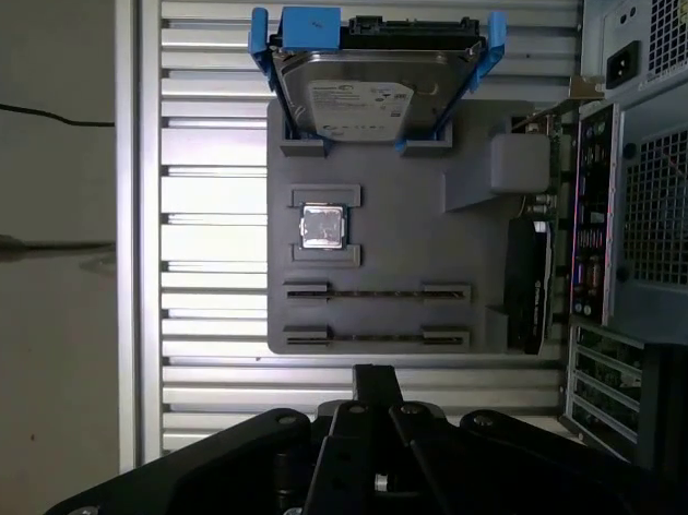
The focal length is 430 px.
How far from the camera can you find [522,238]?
0.29 meters

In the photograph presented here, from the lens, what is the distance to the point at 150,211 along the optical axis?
35.1cm

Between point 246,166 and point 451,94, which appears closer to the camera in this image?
point 451,94

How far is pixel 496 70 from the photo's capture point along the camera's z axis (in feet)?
1.16

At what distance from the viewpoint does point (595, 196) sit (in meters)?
0.32

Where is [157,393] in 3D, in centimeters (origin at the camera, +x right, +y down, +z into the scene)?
(-15.5, 11.3, 35.6)

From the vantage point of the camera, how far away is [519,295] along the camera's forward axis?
30.0cm

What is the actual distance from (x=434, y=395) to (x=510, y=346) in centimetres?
8.3

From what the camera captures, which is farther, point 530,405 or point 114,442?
point 114,442

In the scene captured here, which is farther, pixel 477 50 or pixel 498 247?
pixel 498 247

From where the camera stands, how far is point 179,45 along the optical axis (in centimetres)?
34.8

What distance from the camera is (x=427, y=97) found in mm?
247

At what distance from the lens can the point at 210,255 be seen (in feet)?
1.16

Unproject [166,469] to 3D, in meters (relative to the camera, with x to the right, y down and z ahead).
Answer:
(-0.036, 0.043, 0.087)

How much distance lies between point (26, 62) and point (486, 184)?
1.37 metres

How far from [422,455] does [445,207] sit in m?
0.28

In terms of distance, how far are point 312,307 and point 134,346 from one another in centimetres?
15.2

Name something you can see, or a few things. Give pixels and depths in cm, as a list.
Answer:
- gray fixture tray (398, 240): 34.8 cm
